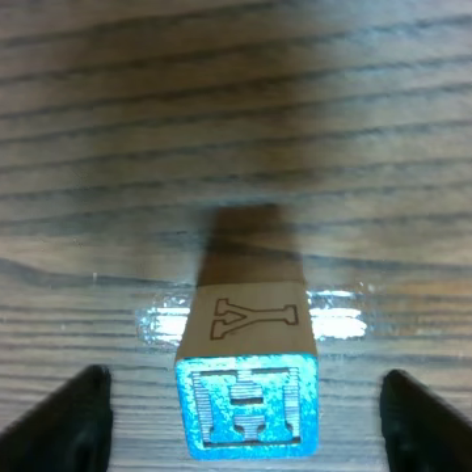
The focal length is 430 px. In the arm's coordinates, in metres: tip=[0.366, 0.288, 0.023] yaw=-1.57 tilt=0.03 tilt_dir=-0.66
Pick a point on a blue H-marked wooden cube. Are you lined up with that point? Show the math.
Blue H-marked wooden cube: pixel (248, 367)
Going straight down, the gripper lands at: (256, 390)
Gap right in the image: about -0.002 m
Gap up in the image: about 0.010 m
Image right, in the arm's axes = (cos(yaw), sin(yaw)) = (cos(-1.57), sin(-1.57)) = (0.001, -1.000)
Image up, in the arm's axes = (-sin(yaw), cos(yaw)) = (1.000, 0.001)
Move = gap right * image right + gap up * image up = -0.002 * (0.001, -1.000) + 0.010 * (1.000, 0.001) = (0.010, 0.002) m
New position = tip + move = (0.366, 0.288) + (0.010, 0.002) = (0.376, 0.290) m
Length of the move = sqrt(0.010^2 + 0.002^2) = 0.010 m
Lined up (within 0.02 m)? 0.010 < 0.02, so yes
